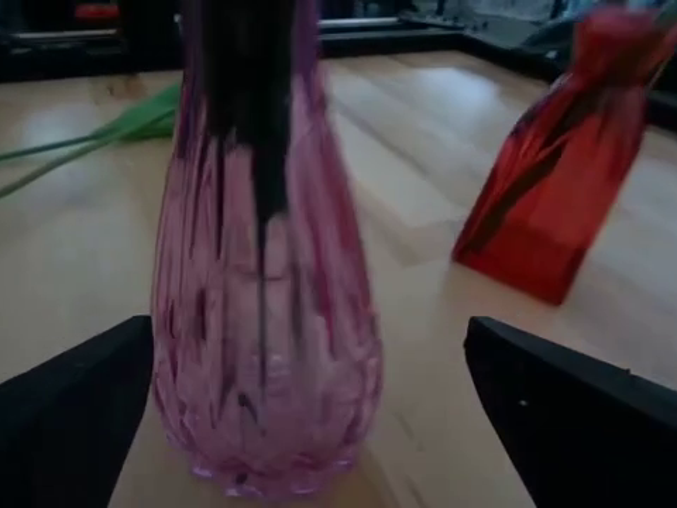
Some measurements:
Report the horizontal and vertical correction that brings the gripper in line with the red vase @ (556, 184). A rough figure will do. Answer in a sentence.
Move the gripper 0.10 metres right and 0.02 metres up.
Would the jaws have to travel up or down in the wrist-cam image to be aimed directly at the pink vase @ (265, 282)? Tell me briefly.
Direction: up.
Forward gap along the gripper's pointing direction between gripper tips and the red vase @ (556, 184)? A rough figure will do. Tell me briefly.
0.08 metres forward.
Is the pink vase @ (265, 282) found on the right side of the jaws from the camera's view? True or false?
false
